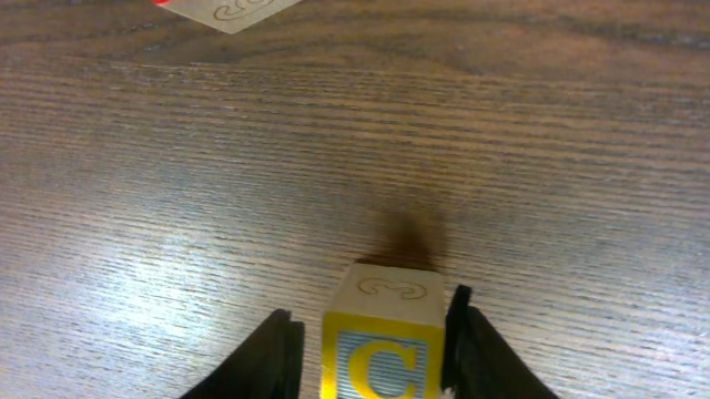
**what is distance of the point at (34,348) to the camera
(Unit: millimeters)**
159 millimeters

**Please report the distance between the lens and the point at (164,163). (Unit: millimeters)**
123 millimeters

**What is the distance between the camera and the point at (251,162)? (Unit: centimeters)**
12 centimeters

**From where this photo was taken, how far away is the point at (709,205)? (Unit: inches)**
4 inches

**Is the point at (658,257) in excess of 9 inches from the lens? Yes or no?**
no

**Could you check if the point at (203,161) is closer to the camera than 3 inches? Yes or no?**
no

